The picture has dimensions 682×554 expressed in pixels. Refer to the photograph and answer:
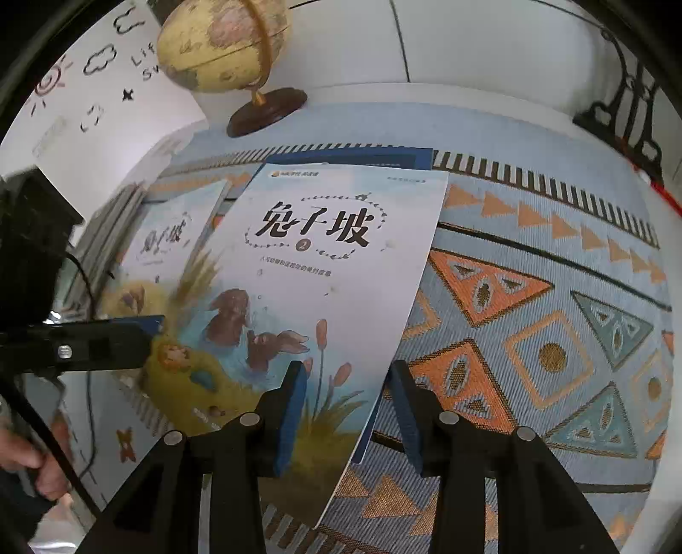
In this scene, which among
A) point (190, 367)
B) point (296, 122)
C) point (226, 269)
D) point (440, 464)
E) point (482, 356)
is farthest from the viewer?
point (296, 122)

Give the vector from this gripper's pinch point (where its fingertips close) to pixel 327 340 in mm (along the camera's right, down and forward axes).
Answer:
(-9, -15, 7)

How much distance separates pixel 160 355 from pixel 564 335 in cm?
26.8

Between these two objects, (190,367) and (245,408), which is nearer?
(245,408)

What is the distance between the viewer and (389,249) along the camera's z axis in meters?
0.150

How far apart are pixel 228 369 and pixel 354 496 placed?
0.331 ft

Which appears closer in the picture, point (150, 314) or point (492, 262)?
point (492, 262)

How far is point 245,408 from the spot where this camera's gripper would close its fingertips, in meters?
0.061

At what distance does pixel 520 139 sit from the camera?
0.173 m

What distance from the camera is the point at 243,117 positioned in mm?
310

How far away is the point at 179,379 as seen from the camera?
0.493ft

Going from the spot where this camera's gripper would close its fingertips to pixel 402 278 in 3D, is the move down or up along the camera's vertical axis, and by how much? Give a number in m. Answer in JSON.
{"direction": "up", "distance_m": 0.047}

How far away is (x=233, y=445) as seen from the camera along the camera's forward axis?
6.5 centimetres

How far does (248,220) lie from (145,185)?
38.7 centimetres

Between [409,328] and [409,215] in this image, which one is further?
[409,215]

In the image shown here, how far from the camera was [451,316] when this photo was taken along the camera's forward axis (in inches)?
5.02

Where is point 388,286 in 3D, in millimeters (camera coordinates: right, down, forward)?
(24, -7, 140)

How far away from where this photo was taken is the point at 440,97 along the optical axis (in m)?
0.237

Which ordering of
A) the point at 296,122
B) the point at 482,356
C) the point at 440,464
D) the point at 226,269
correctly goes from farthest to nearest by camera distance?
the point at 296,122, the point at 226,269, the point at 482,356, the point at 440,464

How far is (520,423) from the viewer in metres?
0.095

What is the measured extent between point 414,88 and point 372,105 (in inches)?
3.21

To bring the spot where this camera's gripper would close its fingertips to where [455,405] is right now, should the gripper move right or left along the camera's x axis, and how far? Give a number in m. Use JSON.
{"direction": "right", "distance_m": 0.052}

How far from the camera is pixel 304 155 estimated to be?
22.7 cm

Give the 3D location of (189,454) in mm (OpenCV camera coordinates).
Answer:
(-48, 49, 62)

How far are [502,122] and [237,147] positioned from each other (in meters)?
0.324

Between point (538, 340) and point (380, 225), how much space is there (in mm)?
116

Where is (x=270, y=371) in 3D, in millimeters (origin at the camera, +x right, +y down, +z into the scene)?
(-40, 40, 137)
